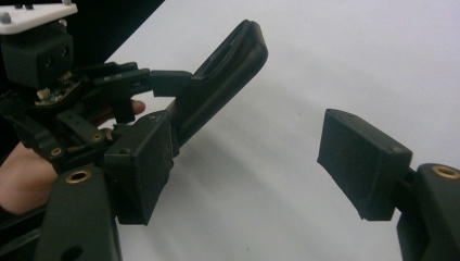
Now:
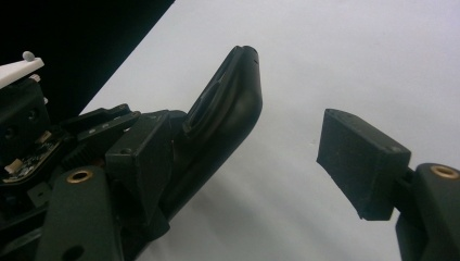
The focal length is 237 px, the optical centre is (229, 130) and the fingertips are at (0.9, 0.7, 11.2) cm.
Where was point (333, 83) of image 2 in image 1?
[318, 65]
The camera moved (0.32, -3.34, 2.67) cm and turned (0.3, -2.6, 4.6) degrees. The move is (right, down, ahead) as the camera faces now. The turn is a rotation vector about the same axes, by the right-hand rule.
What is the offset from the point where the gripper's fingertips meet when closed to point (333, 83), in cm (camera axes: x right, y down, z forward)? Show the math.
Match in image 1: (318, 65)
Lens distortion: small
Corrected for the turn = (318, 65) rotated by (-0.3, 2.6, -4.6) degrees = (325, 58)
Disparity in y = 58 - 83 = -25 px
Pixels from centre = 58 - 130 = -72 px
Depth = (focal length * move down - pixels from centre * move ahead) / disparity = (237 * (-3.34) - (-72) * 2.67) / (-25) = (-791.58 - (-192.24)) / (-25) = -599.34 / (-25) = 24.0 cm
Right of the camera = (x - centre x) * depth / focal length = (333 - 229) * 24.0 / 237 = 10.5 cm
Down from the camera = (y - centre y) * depth / focal length = (83 - 130) * 24.0 / 237 = -4.8 cm
From the fingertips = (right, down, depth) - fingertips = (10.5, -4.8, 24.0) - (0.9, 0.7, 11.2) = (9.6, -5.5, 12.8) cm
If I closed now, would that point be between the fingertips? no
